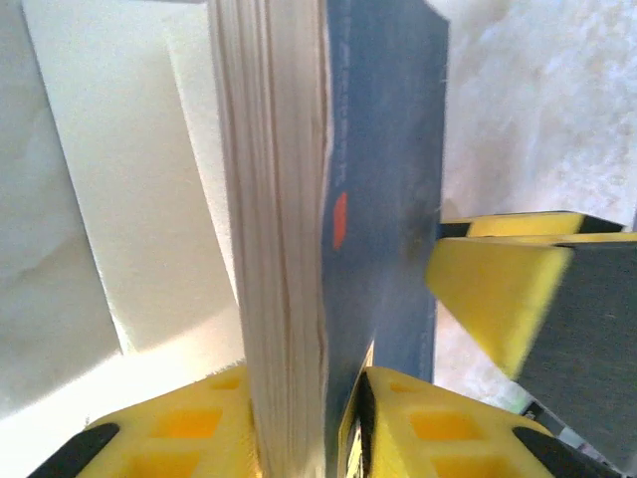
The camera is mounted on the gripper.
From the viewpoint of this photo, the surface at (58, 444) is 9.8 cm away.
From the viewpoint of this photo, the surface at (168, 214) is 10.2 cm away.
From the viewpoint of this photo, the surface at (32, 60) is 7.7 cm away.
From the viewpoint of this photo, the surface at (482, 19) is 16.4 cm away.
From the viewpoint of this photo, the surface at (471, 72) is 16.8 cm away.
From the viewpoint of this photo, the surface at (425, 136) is 12.6 cm away.
